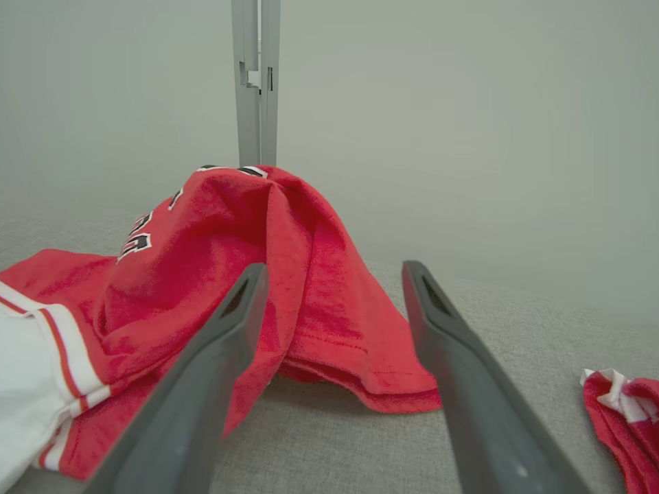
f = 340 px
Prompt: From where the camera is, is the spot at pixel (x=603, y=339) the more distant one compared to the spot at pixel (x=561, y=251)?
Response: No.

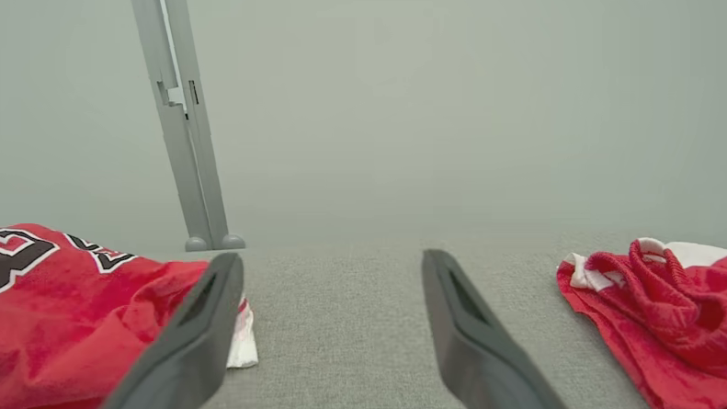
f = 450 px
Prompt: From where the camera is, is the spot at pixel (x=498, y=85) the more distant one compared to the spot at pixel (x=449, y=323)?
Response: Yes.

